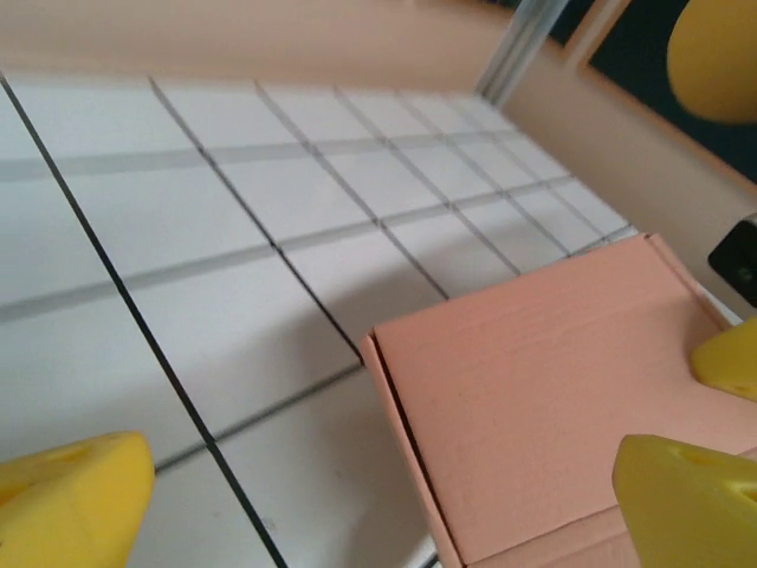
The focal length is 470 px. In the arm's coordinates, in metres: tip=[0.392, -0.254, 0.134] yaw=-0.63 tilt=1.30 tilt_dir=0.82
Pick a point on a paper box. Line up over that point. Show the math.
Paper box: at (555, 402)
Where the gripper would land: below the picture
Gap right in the picture ~ 0.095 m
Gap up in the picture ~ 0.061 m
Picture right, in the arm's axes = (cos(yaw), sin(yaw)) = (cos(-0.63), sin(-0.63)) = (0.808, -0.589)
Picture up, in the arm's axes = (-sin(yaw), cos(yaw)) = (0.589, 0.808)
Move = gap right * picture right + gap up * picture up = 0.095 * (0.808, -0.589) + 0.061 * (0.589, 0.808) = (0.113, -0.007) m
Target = tip + move = (0.392, -0.254) + (0.113, -0.007) = (0.505, -0.261) m
Distance to move = sqrt(0.113**2 + (-0.007)**2) = 0.113 m
Lined up before the move (within 0.02 m)? 0.113 >= 0.02, so no
